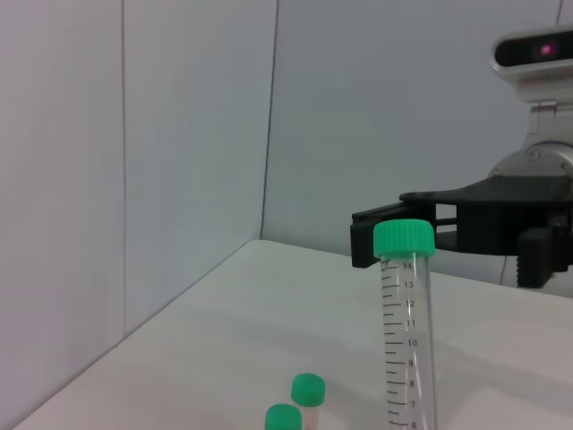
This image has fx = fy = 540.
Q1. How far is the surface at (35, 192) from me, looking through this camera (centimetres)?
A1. Around 40.7 centimetres

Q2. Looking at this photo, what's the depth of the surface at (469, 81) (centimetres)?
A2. Around 74.5 centimetres

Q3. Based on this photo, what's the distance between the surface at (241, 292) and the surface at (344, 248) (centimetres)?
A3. Around 23.1 centimetres

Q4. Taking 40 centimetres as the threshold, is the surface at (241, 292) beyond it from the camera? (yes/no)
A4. Yes

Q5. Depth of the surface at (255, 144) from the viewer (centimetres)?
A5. Around 80.8 centimetres

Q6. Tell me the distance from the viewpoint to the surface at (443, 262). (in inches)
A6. Around 32.8 inches

